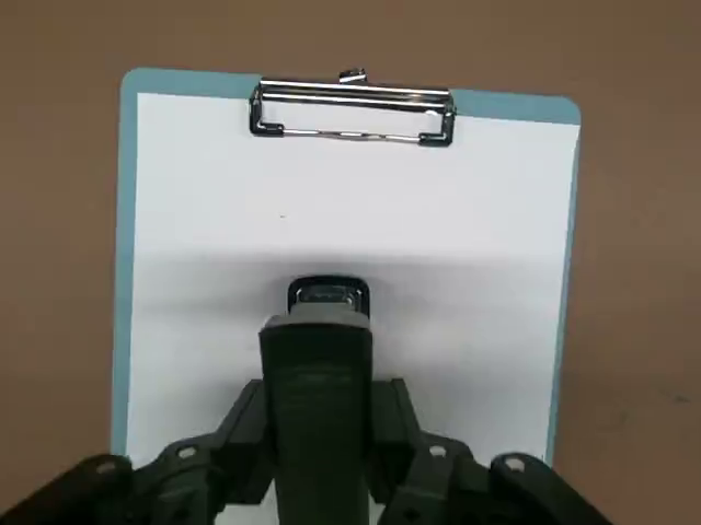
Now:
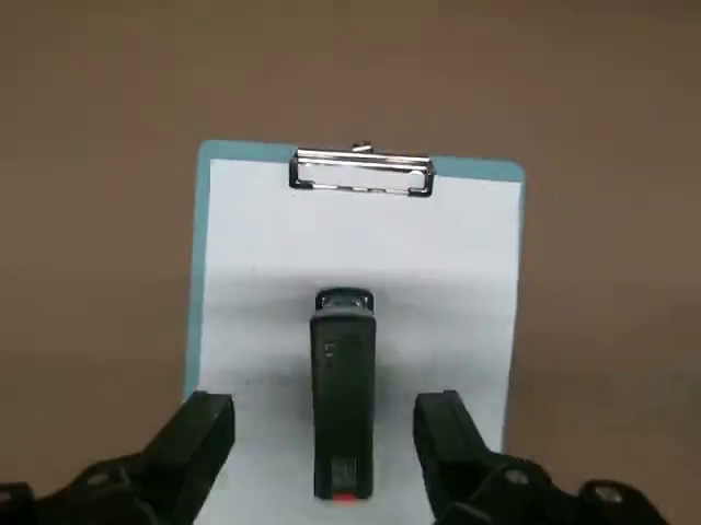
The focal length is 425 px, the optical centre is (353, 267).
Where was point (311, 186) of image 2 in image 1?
[281, 132]
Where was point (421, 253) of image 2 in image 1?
[436, 225]
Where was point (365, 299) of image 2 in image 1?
[358, 292]
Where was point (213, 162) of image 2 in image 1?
[141, 98]
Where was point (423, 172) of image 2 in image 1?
[439, 111]
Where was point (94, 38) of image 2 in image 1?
out of view
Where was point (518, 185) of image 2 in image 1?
[576, 128]
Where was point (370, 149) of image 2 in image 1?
[364, 79]
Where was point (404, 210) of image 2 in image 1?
[412, 165]
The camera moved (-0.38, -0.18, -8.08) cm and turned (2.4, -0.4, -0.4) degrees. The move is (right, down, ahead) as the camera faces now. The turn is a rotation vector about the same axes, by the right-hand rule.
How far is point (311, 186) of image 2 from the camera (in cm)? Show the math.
Same point in image 1: (281, 132)
Lens distortion: small
Without the rotation = (281, 132) rotated by (-2.4, 0.4, 0.4) degrees = (286, 151)
Shift in y = 151 − 186 = -35 px
Pixels from centre = 151 − 267 = -116 px
Depth = (focal length × move down − pixels from centre × move ahead) / shift = (425 × (-0.18) − (-116) × (-8.08)) / (-35) = (-76.5 − 937.28) / (-35) = -1013.78 / (-35) = 29.0 cm
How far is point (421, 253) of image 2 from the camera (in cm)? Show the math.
Same point in image 1: (436, 225)
Lens distortion: small
Without the rotation = (436, 225) rotated by (-2.4, 0.4, 0.4) degrees = (439, 243)
Shift in x = 439 − 421 = 18 px
Pixels from centre = 439 − 353 = 86 px
Depth = (focal length × move right − pixels from centre × move ahead) / shift = (425 × (-0.38) − 86 × (-8.08)) / 18 = (-161.5 − (-694.88)) / 18 = 533.38 / 18 = 29.6 cm
